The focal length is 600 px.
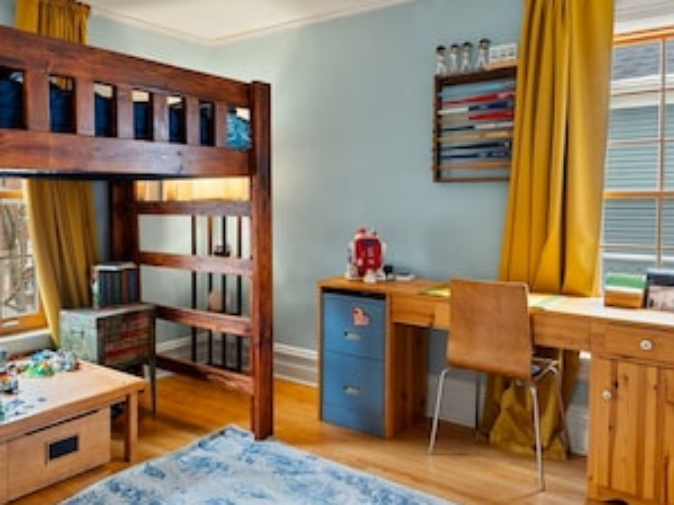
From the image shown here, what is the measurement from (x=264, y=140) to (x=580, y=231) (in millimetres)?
1555

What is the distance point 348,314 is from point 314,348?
0.87 meters

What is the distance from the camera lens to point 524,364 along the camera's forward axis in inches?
114

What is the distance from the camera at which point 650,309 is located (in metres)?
2.98

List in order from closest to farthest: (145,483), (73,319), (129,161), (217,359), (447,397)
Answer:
(129,161) → (145,483) → (73,319) → (447,397) → (217,359)

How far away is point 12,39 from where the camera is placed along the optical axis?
167 centimetres

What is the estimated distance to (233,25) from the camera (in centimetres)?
402

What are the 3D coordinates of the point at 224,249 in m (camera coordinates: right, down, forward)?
(-0.78, -0.03, 3.97)

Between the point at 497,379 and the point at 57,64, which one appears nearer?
the point at 57,64

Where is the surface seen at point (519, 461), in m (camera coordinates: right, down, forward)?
(0.80, 0.96, 3.23)

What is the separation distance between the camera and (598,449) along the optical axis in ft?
9.39

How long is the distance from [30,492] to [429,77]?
294 centimetres

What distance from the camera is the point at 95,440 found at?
263 centimetres

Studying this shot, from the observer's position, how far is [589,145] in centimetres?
316

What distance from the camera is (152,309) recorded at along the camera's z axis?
3337mm

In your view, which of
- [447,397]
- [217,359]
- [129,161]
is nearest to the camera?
[129,161]

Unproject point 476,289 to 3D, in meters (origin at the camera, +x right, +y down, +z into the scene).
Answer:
(0.58, 0.15, 2.95)

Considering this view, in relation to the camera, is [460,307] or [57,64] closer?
[57,64]

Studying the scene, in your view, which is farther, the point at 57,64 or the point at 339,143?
the point at 339,143

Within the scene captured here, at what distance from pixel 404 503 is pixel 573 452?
3.69ft

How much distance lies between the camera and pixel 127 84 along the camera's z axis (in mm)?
2086

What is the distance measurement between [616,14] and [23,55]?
2.71m

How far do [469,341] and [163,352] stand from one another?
2212 millimetres
